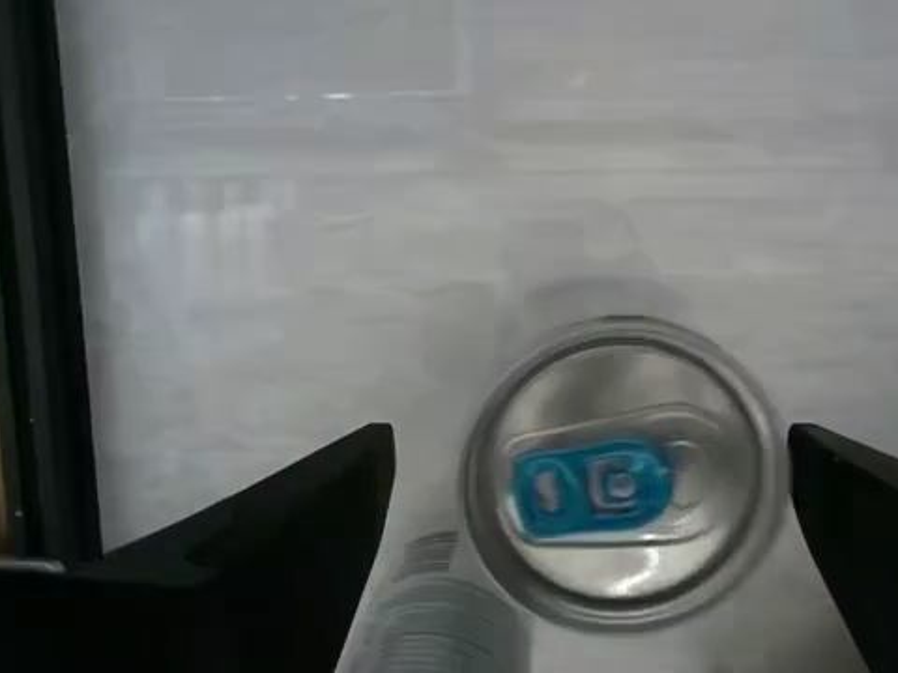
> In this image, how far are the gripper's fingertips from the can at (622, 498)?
The can at (622, 498) is located 0.012 m from the end effector's fingertips.
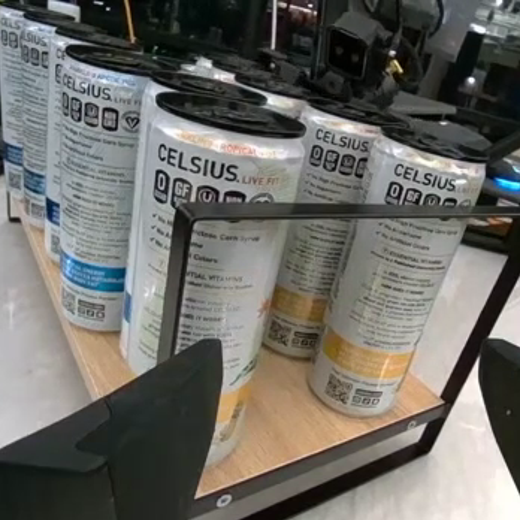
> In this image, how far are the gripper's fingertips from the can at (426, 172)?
The can at (426, 172) is located 0.131 m from the end effector's fingertips.
